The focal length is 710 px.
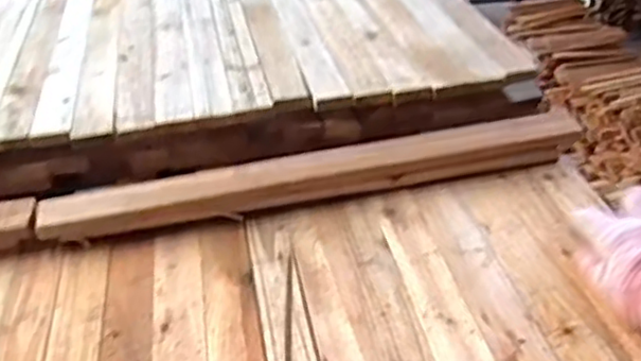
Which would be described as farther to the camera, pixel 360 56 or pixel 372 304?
pixel 360 56

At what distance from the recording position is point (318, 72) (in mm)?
796

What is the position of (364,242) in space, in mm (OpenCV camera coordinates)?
(40, 56, 636)

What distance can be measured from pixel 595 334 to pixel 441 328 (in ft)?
0.38

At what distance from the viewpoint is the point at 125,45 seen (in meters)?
0.89

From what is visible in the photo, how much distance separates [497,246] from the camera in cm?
61.6

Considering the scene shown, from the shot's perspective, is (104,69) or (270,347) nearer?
(270,347)

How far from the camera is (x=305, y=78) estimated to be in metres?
0.79

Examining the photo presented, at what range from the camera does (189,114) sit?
739mm

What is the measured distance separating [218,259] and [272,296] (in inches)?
2.74

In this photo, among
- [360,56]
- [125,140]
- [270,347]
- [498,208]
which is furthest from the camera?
[360,56]

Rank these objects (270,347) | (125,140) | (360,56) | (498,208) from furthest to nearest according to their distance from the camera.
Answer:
(360,56) > (125,140) > (498,208) > (270,347)

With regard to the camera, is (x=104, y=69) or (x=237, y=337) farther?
(x=104, y=69)

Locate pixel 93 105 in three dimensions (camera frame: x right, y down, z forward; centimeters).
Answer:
(-24.0, -7.9, 76.0)

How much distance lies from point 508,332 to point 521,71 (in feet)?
1.10

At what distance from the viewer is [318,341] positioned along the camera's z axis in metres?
0.55

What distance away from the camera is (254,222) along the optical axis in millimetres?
672

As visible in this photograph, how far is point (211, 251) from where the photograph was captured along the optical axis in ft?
2.10

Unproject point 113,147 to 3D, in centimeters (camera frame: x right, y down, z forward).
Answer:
(-21.1, -3.4, 73.2)

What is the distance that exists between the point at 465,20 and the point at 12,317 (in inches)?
23.93

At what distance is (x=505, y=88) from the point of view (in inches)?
31.14

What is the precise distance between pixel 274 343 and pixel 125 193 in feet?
0.73

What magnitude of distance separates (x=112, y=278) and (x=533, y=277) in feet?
1.18
